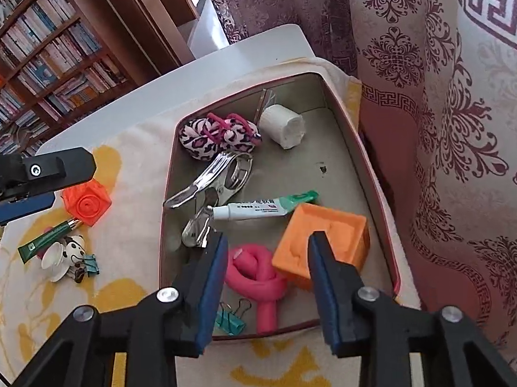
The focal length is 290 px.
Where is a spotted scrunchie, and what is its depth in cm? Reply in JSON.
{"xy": [208, 135], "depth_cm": 30.8}
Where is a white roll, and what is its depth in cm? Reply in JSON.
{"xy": [281, 125], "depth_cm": 29.1}
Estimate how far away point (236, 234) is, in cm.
27.7
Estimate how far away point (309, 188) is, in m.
0.279
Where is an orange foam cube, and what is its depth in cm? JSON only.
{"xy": [346, 230], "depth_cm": 18.8}
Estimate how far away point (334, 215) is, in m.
0.196
